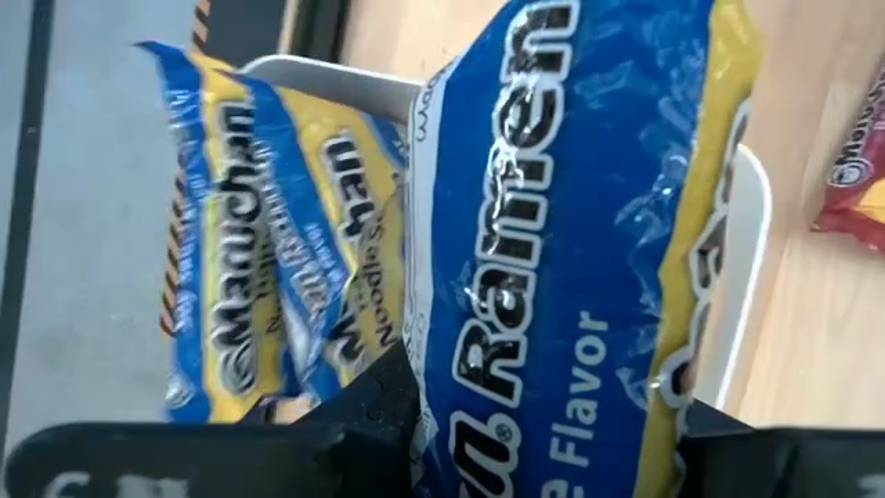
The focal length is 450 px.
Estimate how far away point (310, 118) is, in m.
0.156
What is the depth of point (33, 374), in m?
1.287
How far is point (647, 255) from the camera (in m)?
0.050
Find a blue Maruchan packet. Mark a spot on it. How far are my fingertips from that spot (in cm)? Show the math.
Where the fingertips would meet: pixel (488, 332), depth ≈ 11.0 cm
Blue Maruchan packet: pixel (575, 126), depth ≈ 5.2 cm
Forward = object depth - fingertip depth = 5.2 - 11.0 = -5.8 cm
Right of the fingertips ≈ 0.5 cm
Down from the fingertips ≈ -3.4 cm
Straight-line distance = √(forward² + right² + down²) = √((-5.8)² + 0.5² + (-3.4)²) = 6.7 cm
